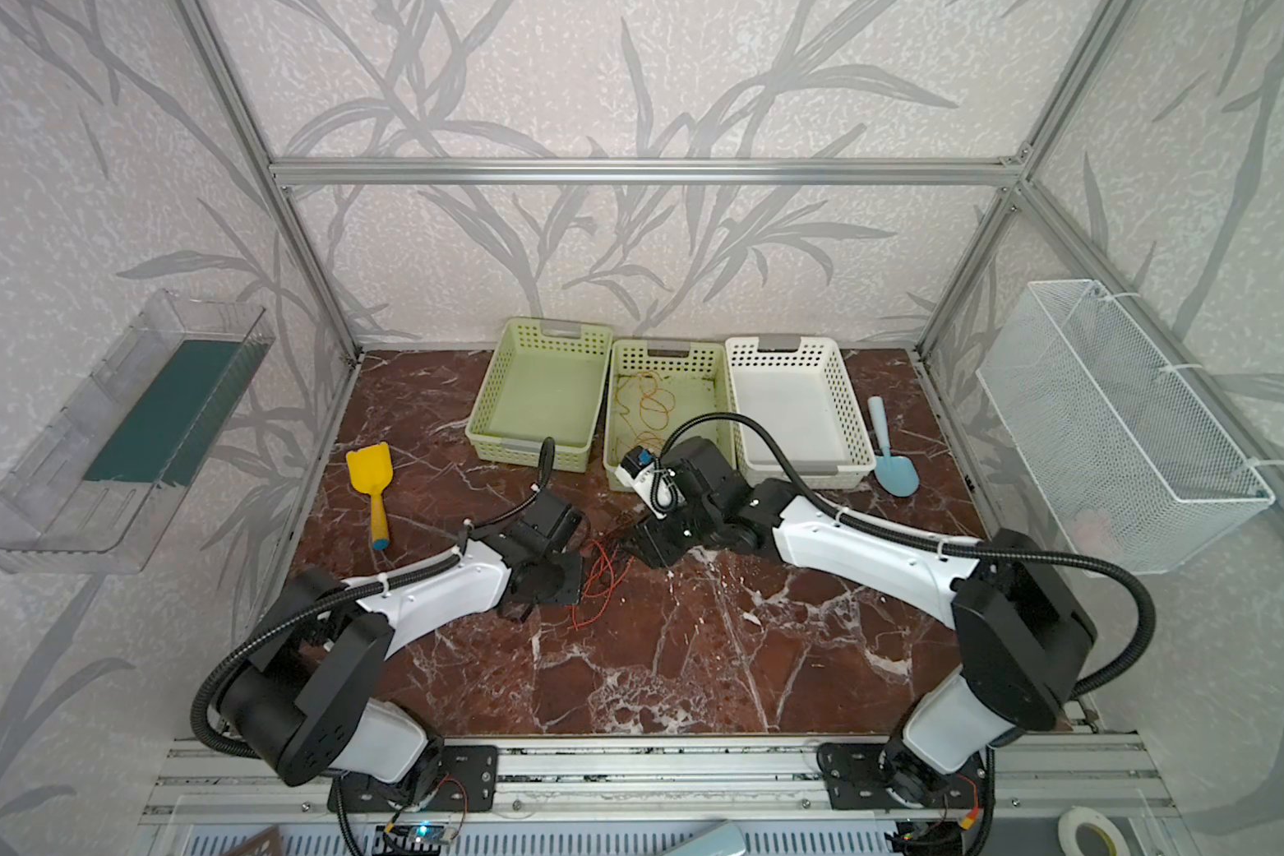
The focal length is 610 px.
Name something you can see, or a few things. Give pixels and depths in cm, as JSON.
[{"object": "white tape roll", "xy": [1075, 816], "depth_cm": 72.2}, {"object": "white wire mesh basket", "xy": [1140, 467], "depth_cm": 63.4}]
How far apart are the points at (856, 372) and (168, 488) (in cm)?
112.2
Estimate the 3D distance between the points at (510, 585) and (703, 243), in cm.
72.3
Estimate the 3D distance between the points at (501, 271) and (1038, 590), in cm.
94.9
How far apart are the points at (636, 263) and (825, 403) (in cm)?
44.3
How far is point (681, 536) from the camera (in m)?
0.744
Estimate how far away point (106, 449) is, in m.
0.677
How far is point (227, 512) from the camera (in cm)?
90.0
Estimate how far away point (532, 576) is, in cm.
65.7
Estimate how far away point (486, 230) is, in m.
1.071
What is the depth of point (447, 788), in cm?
73.9
